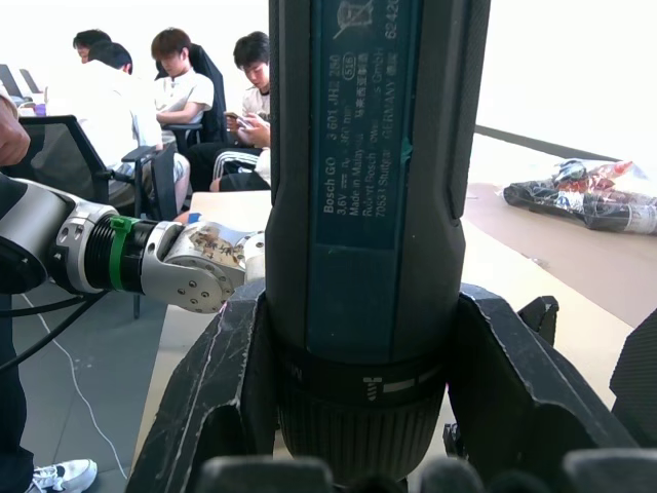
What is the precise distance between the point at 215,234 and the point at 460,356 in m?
0.243

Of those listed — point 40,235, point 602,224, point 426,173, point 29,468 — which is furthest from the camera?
point 29,468

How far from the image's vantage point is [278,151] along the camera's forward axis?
2.59 inches

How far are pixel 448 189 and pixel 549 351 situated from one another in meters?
0.030

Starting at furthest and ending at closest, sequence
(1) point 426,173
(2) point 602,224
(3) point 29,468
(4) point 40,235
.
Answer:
(3) point 29,468, (2) point 602,224, (4) point 40,235, (1) point 426,173

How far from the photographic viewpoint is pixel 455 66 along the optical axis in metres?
0.059

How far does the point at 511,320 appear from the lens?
69mm

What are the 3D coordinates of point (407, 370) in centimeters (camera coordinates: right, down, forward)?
(1.3, 2.2, 7.0)

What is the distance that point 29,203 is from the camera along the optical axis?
27.6 centimetres

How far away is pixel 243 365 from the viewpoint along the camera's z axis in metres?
0.060

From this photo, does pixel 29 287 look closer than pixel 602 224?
Yes

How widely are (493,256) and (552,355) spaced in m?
0.444

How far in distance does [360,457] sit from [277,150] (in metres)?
0.060

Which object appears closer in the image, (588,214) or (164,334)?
(164,334)

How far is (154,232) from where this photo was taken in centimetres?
28.7

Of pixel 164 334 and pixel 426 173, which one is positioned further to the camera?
pixel 164 334

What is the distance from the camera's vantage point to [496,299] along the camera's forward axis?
2.99 inches

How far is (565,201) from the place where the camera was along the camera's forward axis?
0.607 meters

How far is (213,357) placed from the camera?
2.48 inches

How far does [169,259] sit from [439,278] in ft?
0.821

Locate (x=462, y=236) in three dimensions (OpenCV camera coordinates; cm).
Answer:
(2.3, -0.1, 6.9)

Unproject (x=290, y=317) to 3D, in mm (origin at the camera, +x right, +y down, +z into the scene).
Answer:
(-7, 13, 70)
